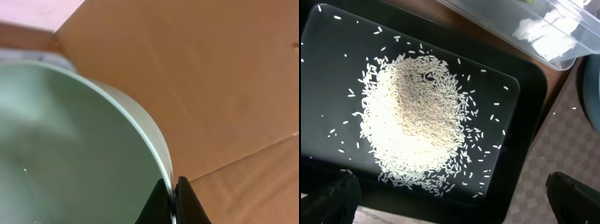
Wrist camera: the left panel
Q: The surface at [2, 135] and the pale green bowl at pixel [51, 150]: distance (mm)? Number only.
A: 27
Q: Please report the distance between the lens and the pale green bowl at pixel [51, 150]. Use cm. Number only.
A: 14.9
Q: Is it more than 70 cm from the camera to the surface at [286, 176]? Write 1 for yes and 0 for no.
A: 0
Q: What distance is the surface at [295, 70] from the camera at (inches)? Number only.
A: 12.7
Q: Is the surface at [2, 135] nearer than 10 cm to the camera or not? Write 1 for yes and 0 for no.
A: 0
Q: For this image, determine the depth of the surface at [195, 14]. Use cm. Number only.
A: 37.3
